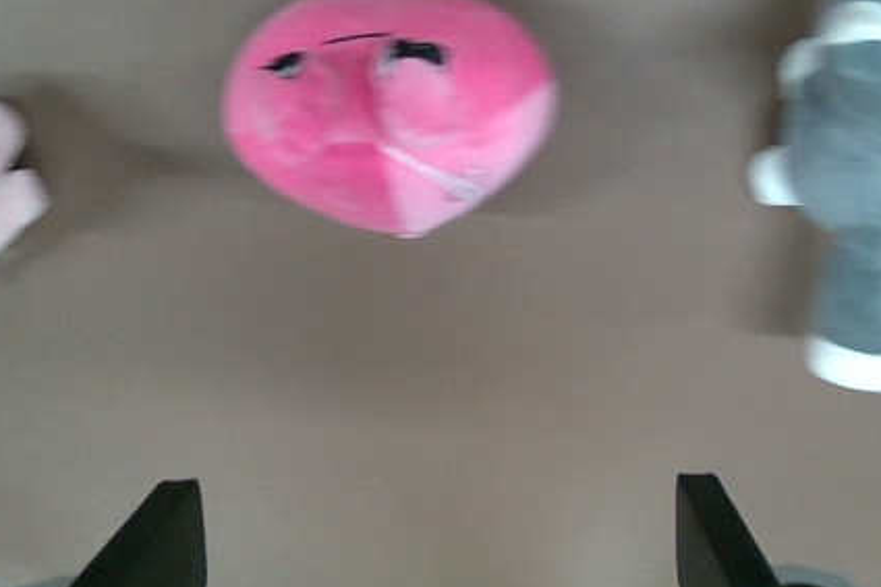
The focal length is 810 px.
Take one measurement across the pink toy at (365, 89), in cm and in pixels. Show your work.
Physical span ≈ 16.3 cm
Edges: (255, 34), (520, 166)
Apparent span = sqrt((520 - 255)^2 + (166 - 34)^2) = 296 px
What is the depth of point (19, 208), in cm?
58.2
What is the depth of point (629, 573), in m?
0.66
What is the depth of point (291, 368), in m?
0.63
